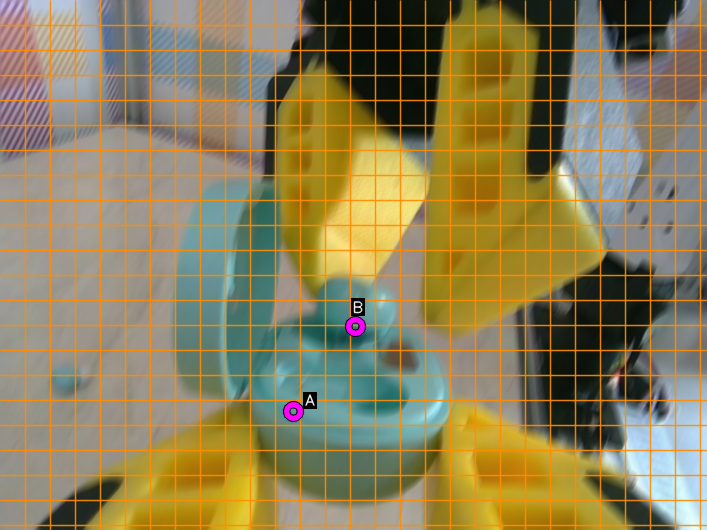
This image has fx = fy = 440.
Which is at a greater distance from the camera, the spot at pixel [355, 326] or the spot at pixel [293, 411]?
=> the spot at pixel [355, 326]
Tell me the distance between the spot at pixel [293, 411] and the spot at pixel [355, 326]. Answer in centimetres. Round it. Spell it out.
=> three centimetres
